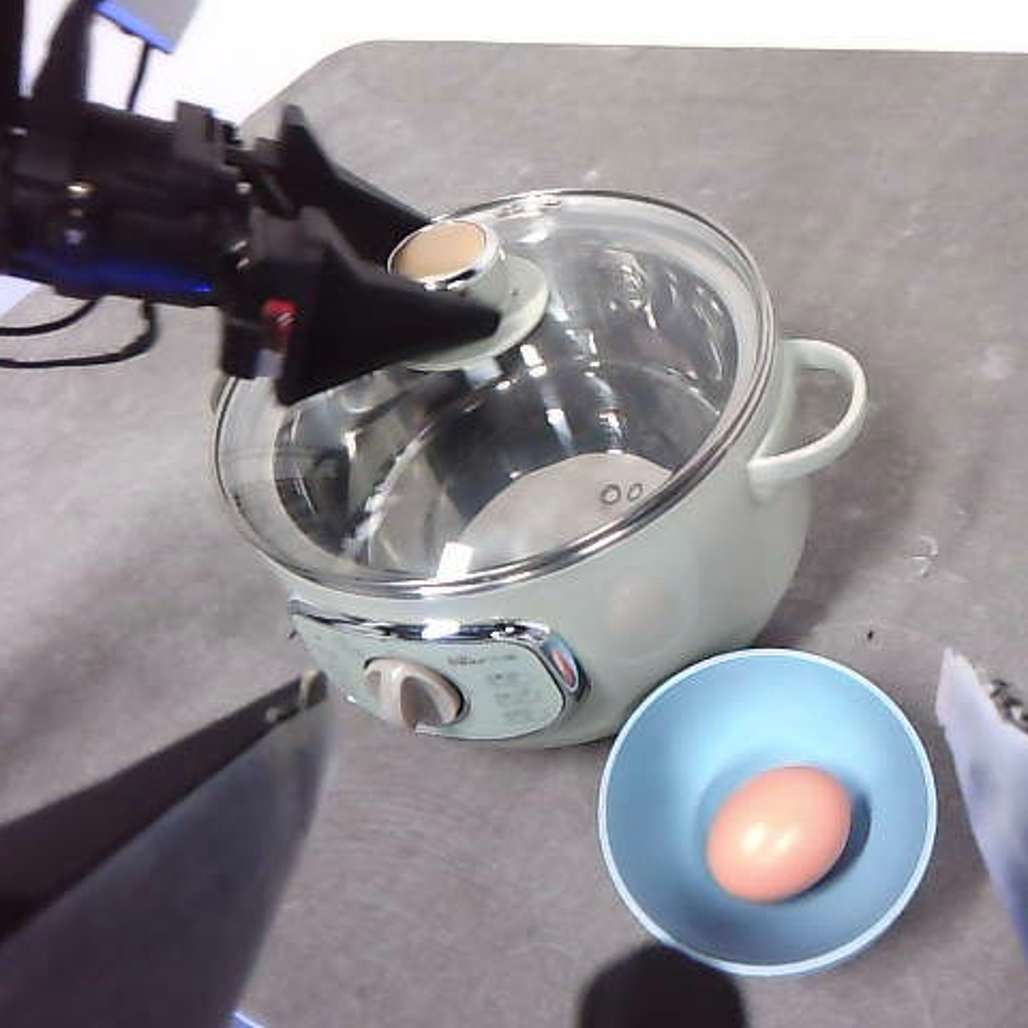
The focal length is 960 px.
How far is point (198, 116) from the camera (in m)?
0.330
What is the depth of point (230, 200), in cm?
32.5
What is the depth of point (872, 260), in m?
0.610
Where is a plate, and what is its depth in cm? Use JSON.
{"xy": [652, 823], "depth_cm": 37.8}
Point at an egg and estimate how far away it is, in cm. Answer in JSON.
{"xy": [778, 832], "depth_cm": 35.4}
